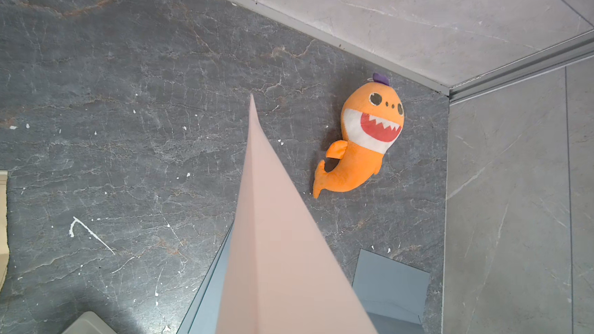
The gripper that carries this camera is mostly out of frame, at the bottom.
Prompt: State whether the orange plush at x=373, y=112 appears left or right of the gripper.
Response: Hmm, right.

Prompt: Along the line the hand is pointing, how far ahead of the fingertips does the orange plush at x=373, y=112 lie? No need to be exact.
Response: 35 centimeters more.

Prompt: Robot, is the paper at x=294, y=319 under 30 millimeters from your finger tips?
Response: yes

